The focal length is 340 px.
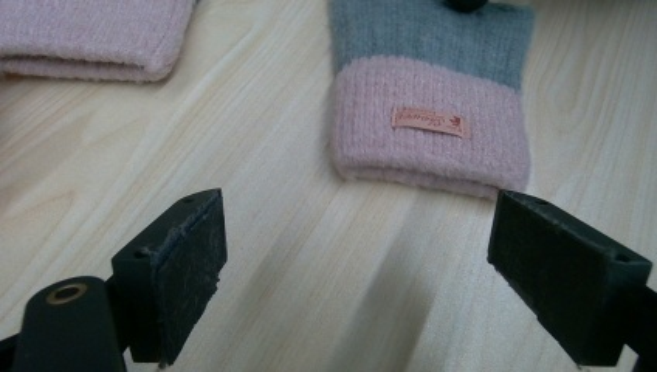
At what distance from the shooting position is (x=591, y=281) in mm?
61

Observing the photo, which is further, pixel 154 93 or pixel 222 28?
pixel 222 28

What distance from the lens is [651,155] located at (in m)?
0.156

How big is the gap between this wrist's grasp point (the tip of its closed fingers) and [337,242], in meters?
0.022

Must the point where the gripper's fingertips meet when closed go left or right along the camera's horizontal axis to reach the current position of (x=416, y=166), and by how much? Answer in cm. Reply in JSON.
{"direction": "right", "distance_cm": 2.5}

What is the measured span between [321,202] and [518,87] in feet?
0.350

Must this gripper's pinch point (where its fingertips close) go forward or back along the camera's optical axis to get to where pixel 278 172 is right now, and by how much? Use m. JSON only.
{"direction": "forward", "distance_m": 0.026}

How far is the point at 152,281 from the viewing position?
0.061m

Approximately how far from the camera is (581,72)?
0.176 metres

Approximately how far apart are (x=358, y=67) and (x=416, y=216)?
0.072 metres

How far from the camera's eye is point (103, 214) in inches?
5.02

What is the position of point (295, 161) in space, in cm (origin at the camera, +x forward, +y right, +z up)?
(14.2, -1.4, 1.0)

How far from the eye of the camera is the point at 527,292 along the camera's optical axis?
0.077 m

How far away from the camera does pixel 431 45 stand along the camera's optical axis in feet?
0.530

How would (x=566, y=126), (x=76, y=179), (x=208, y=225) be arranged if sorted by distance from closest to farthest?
1. (x=208, y=225)
2. (x=76, y=179)
3. (x=566, y=126)

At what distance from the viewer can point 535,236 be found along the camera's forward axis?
0.071 metres

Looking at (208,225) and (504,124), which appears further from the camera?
(504,124)

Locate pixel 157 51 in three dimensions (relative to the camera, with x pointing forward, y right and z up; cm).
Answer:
(15.0, -7.7, 6.0)

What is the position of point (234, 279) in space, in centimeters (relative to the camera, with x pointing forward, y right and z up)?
(12.1, -3.4, -3.4)

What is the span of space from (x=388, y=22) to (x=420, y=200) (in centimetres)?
9.4

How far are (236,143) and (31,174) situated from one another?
3.16 inches

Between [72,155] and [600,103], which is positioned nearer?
[72,155]

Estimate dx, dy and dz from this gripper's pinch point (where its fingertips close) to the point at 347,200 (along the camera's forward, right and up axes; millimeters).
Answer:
(23, -2, 2)

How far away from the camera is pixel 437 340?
11.6 cm

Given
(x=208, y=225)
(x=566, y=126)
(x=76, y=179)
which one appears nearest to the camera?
(x=208, y=225)

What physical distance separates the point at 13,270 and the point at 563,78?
0.254 meters

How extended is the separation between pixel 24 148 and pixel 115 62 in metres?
0.051
